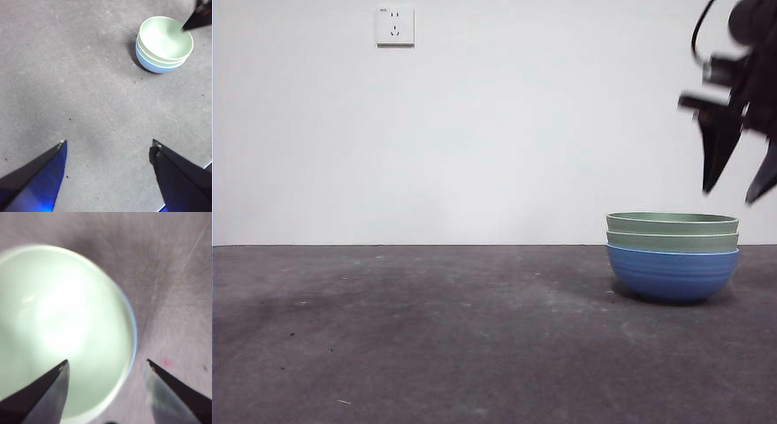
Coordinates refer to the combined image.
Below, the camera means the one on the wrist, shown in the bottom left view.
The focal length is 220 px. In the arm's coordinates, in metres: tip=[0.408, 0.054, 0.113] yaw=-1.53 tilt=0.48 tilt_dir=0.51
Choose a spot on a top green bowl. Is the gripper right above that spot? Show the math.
Top green bowl: pixel (49, 332)
Going straight down, the gripper lands at: (119, 358)
Offset right in the image ≈ -0.080 m
Offset up in the image ≈ 0.019 m
Image right, in the arm's axes = (cos(yaw), sin(yaw)) = (cos(-1.53), sin(-1.53)) = (0.041, -0.999)
Image up, in the arm's axes = (-sin(yaw), cos(yaw)) = (0.999, 0.041)
Move = offset right × image right + offset up × image up = -0.080 × (0.041, -0.999) + 0.019 × (0.999, 0.041) = (0.016, 0.081) m
Target = tip + move = (0.408, 0.054) + (0.016, 0.081) = (0.424, 0.135) m
Length of the move = √(0.016² + 0.081²) = 0.083 m
Lined up (within 0.02 m)? 0.083 ≥ 0.02, so no
